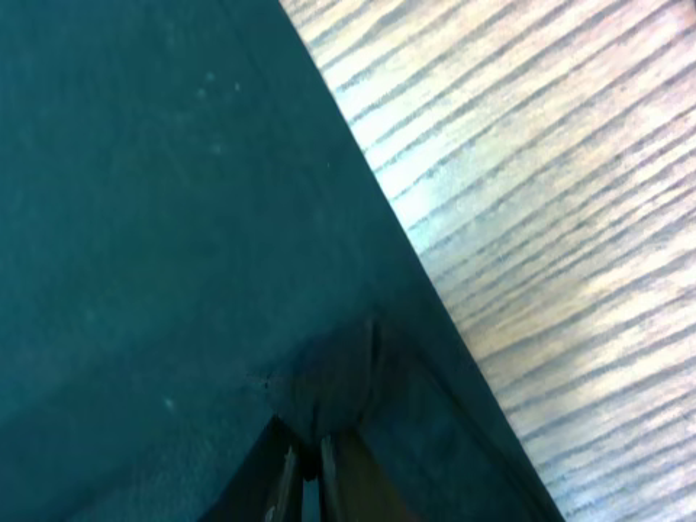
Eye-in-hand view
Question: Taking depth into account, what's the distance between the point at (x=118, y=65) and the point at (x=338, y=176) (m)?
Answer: 0.093 metres

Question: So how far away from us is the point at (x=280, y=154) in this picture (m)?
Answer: 0.163 metres

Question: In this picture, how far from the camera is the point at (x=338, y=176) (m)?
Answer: 0.161 metres

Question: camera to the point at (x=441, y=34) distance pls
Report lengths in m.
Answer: 0.161 metres

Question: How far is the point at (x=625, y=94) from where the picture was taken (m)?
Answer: 0.154 metres

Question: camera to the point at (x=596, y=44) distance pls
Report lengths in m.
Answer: 0.156 metres

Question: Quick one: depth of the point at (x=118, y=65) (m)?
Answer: 0.166 metres

